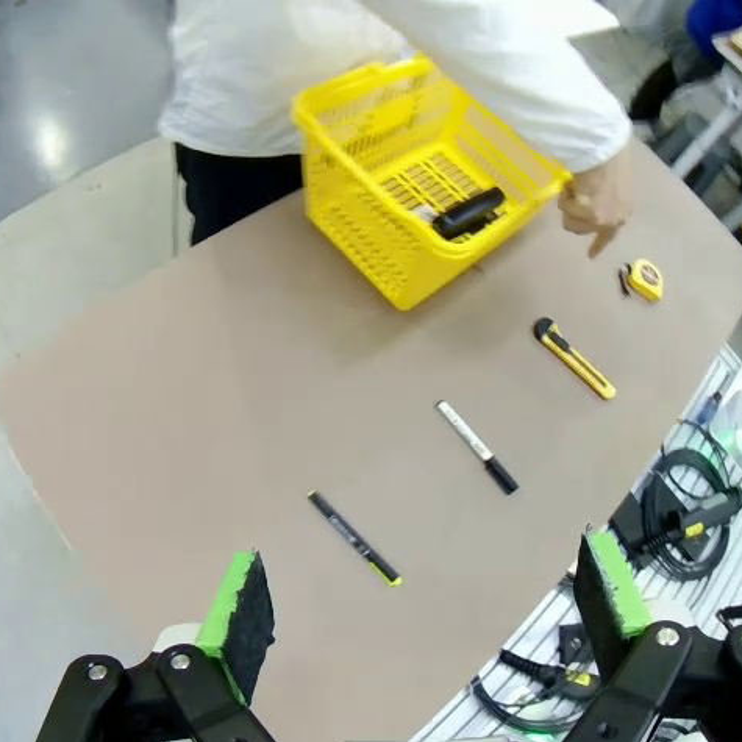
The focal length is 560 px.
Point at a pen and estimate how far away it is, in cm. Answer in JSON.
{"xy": [342, 527], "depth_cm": 58.2}
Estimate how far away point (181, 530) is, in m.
0.545
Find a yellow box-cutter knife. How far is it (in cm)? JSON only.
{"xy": [547, 331], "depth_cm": 73.3}
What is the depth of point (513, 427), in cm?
68.3
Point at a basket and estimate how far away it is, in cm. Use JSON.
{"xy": [399, 141], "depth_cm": 73.8}
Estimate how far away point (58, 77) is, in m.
1.789
